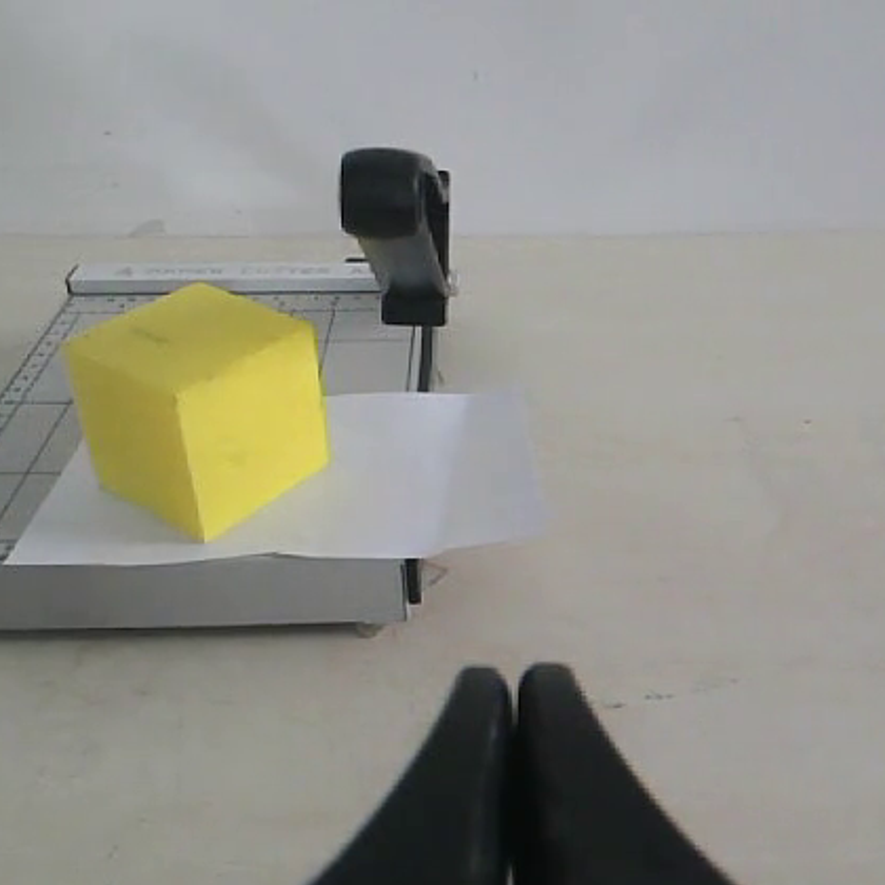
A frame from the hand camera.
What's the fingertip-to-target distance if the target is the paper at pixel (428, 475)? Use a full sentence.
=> Measured from the fingertips, the paper is 28.0cm away.
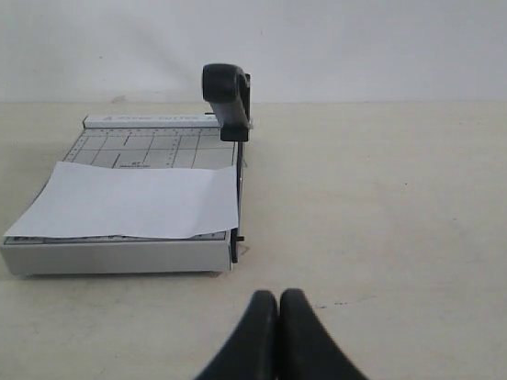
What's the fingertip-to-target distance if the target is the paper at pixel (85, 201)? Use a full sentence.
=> Measured from the fingertips, the paper is 33.2cm away.
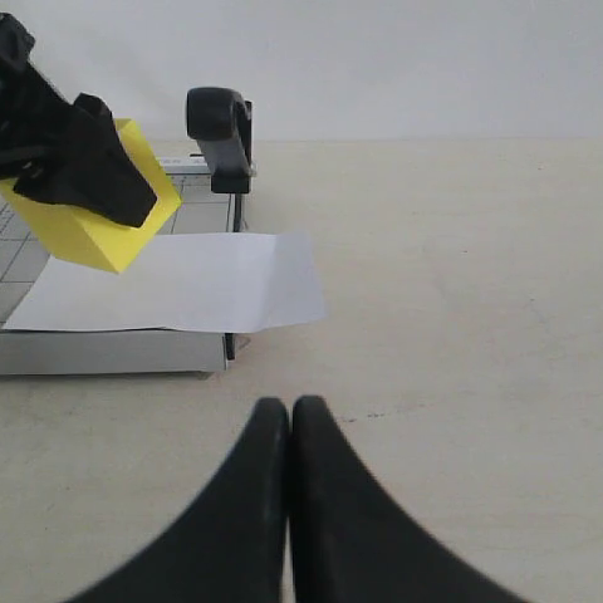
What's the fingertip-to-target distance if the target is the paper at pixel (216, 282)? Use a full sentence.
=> Measured from the fingertips, the paper at pixel (216, 282) is 28.2cm away.
